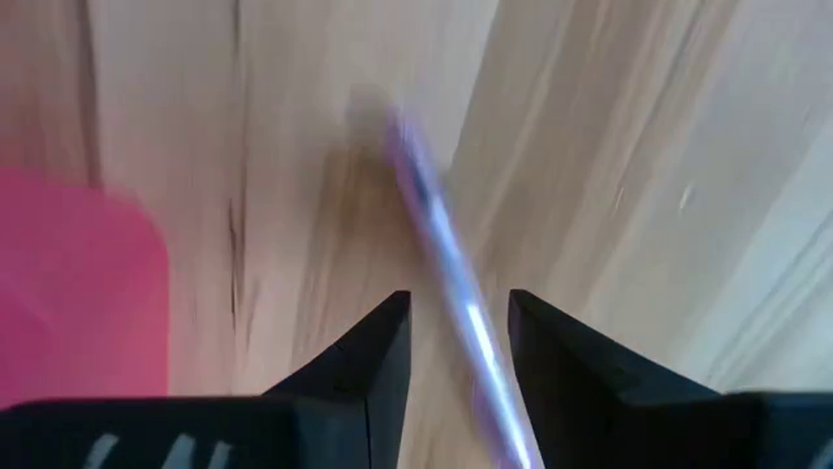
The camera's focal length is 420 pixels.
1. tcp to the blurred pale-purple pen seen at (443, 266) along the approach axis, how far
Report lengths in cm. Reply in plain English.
The blurred pale-purple pen seen at (443, 266) lies ahead of the gripper tips, along the gripper axis, by 1.4cm.
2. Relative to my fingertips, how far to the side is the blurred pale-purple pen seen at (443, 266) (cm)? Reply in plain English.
Relative to the jaws, the side-to-side position of the blurred pale-purple pen seen at (443, 266) is 0.6cm to the left.
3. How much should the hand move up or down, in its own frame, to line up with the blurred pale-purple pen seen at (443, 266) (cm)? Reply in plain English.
The up/down move of the end effector in its own frame that lines it up with the blurred pale-purple pen seen at (443, 266) is 0.5cm up.
